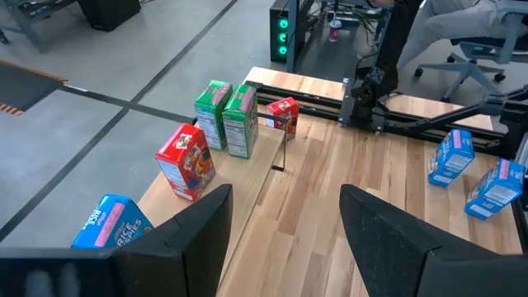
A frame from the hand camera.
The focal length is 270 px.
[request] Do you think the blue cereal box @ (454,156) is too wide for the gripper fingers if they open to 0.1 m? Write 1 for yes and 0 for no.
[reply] 0
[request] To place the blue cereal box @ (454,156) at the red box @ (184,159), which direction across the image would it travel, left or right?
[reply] left
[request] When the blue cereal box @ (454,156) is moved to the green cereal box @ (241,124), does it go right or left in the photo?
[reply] left
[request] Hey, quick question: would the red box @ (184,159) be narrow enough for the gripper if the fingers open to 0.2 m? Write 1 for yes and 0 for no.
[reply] 1
